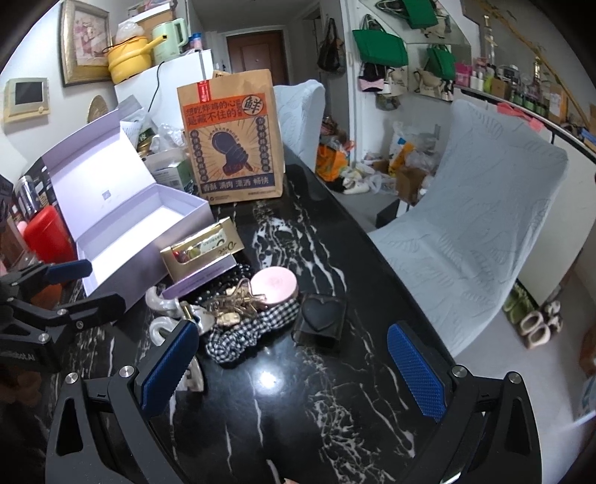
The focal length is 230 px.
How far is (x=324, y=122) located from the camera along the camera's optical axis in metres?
2.14

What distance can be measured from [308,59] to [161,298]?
352.3 centimetres

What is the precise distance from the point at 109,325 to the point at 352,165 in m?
2.14

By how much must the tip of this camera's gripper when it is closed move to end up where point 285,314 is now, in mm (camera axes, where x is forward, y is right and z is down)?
(83, -9, 21)

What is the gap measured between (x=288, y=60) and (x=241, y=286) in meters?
3.98

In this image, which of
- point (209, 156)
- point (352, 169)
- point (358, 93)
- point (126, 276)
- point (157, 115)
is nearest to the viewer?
point (126, 276)

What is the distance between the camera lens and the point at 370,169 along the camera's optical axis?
1.92 meters

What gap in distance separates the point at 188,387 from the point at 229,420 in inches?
2.01

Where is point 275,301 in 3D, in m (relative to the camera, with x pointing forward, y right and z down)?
(0.221, -0.018, 0.046)

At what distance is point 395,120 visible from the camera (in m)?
1.75

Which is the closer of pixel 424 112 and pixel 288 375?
pixel 288 375

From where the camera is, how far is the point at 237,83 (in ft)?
0.88

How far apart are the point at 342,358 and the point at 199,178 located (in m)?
0.37

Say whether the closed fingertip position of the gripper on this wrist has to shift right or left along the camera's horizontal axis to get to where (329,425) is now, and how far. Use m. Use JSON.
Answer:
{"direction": "right", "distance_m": 0.028}

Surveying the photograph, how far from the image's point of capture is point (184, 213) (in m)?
0.40

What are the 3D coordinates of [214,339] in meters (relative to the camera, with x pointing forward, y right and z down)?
(0.195, -0.074, 0.080)

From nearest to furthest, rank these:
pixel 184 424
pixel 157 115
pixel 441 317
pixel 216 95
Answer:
1. pixel 184 424
2. pixel 216 95
3. pixel 441 317
4. pixel 157 115

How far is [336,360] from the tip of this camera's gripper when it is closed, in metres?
0.09

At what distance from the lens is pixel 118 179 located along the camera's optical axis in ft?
1.22

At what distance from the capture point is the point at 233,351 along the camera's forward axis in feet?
0.62

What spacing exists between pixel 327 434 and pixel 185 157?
574 millimetres

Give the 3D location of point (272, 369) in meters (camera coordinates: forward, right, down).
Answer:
(0.190, -0.019, 0.105)

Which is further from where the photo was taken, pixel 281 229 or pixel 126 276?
pixel 281 229

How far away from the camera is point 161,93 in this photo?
74.5 cm

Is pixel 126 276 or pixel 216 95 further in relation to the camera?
pixel 216 95

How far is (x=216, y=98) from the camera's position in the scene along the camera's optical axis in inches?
11.24

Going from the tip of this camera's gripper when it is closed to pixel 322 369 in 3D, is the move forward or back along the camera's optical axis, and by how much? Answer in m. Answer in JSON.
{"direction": "forward", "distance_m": 0.057}
